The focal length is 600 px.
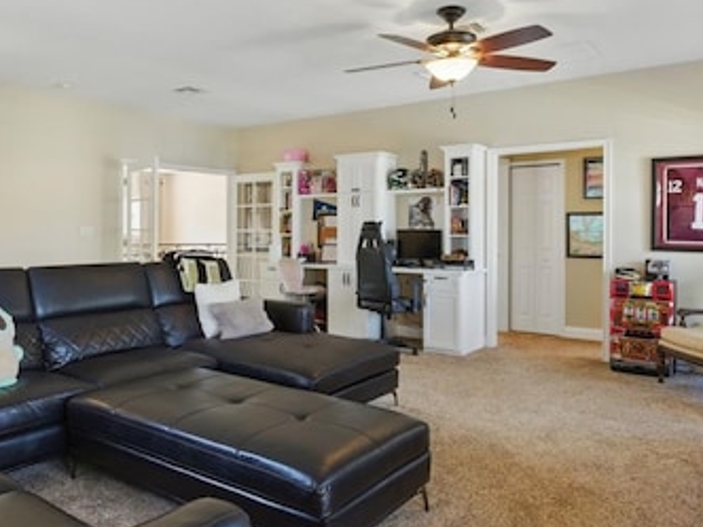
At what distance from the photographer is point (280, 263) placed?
6679mm

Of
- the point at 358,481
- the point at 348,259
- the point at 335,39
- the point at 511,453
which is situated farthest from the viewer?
the point at 348,259

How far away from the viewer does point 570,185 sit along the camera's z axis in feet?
22.9

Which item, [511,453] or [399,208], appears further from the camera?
[399,208]

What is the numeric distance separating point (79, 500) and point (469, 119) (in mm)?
4940

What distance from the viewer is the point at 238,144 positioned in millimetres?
7794

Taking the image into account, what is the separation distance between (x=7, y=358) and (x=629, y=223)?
489 cm

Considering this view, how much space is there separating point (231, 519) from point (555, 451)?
98.3 inches

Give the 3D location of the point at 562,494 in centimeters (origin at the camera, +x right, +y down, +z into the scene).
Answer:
(94, 104, 284)

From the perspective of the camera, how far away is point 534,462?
320 cm

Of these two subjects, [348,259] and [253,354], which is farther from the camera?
[348,259]

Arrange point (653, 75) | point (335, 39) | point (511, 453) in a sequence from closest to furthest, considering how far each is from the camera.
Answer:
point (511, 453) → point (335, 39) → point (653, 75)

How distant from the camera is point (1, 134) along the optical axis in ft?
17.0

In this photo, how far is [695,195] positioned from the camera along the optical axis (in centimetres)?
505

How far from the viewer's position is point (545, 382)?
4867 mm

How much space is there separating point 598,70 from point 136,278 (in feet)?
13.7

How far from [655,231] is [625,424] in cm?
207

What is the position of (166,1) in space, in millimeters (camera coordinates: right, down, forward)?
(-1113, -1571, 3402)

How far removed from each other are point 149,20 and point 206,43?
571 mm

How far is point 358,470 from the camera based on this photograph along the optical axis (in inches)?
83.2

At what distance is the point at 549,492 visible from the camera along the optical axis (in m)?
2.86

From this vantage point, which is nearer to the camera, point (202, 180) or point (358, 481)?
point (358, 481)

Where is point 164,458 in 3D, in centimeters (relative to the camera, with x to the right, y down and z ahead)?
(-76, 78, 236)
